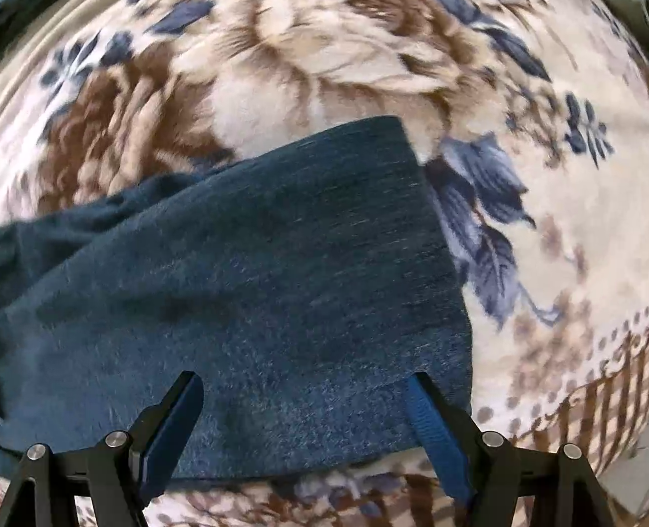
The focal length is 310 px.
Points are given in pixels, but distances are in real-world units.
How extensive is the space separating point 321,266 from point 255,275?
0.027m

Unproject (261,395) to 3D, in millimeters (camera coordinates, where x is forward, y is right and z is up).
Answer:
(119, -26, -55)

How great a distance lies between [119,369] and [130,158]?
122 millimetres

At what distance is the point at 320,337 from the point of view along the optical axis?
12.2 centimetres

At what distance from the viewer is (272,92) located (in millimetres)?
150

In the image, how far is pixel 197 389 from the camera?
0.317 ft

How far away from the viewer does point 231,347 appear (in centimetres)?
12.1

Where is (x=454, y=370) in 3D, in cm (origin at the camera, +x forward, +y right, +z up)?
(12.3, 5.9, -4.7)

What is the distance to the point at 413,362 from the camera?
123 mm

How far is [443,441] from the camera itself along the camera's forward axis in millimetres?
75

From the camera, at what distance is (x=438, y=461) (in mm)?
76

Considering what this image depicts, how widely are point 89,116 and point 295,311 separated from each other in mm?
203

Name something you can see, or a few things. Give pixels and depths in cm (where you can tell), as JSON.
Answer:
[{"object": "jeans", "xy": [256, 294], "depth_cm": 12.4}, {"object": "flowered fleece blanket", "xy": [356, 55]}]

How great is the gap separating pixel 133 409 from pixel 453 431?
0.140 meters

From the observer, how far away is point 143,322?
0.124 meters
